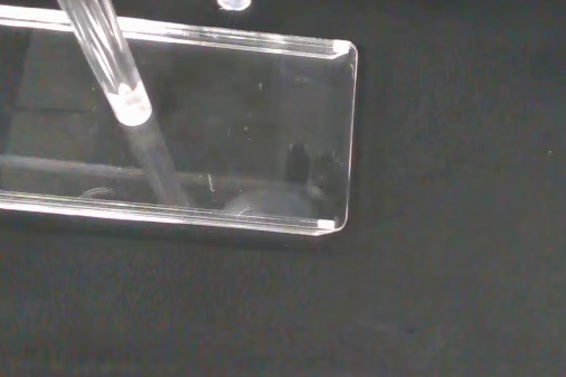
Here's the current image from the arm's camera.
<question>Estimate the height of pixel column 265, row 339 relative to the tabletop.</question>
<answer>about 0.0 cm</answer>
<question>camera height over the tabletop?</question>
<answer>about 28.7 cm</answer>
